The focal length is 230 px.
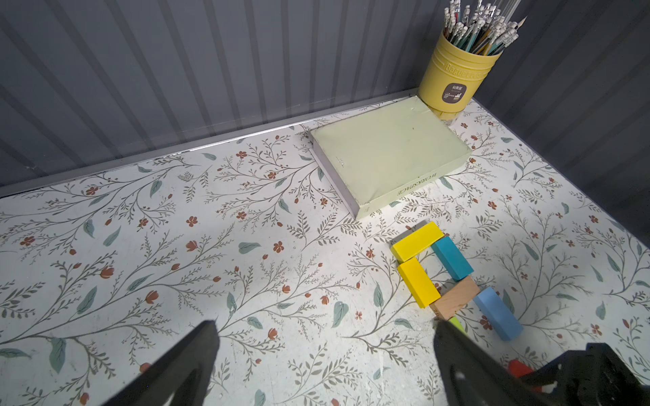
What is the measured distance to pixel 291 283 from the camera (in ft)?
1.056

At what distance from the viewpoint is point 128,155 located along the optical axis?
43.6 cm

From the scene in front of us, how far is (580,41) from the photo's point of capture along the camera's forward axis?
0.457 metres

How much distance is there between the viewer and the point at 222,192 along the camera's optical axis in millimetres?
388

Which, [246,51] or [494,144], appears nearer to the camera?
[246,51]

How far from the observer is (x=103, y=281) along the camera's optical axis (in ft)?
0.987

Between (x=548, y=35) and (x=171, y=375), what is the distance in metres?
0.791

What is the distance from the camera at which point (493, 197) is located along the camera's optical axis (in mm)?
437

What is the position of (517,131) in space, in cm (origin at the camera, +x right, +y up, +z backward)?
(51.0, 17.7, -60.1)

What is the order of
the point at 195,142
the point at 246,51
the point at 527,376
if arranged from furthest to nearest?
the point at 195,142 > the point at 246,51 > the point at 527,376

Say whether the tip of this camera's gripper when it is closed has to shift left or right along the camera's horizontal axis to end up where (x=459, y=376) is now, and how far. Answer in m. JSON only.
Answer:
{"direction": "right", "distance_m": 0.047}

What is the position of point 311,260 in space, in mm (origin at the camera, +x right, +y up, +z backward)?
(-20, -82, -342)

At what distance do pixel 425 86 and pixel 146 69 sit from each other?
1.664ft

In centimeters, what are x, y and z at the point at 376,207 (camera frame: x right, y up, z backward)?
(8.7, -0.8, -38.6)

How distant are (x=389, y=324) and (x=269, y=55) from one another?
457 millimetres

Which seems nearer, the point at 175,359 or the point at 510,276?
the point at 175,359

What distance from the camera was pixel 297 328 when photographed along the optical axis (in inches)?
11.56

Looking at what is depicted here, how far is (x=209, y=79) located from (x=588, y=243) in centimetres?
72.2

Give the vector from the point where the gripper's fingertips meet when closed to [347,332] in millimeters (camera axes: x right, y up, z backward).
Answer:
(29, -108, -202)

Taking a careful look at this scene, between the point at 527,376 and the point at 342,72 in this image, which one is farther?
the point at 342,72

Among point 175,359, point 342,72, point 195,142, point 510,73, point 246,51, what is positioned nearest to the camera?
point 175,359

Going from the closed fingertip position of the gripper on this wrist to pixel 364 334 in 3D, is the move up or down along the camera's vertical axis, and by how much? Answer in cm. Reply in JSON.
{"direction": "down", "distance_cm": 11.1}

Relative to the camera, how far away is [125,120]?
39.0 cm

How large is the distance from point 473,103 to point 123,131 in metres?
0.780

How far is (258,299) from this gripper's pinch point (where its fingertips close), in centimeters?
24.1

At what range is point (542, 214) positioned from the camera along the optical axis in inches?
16.84

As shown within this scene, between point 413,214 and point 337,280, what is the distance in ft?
0.586
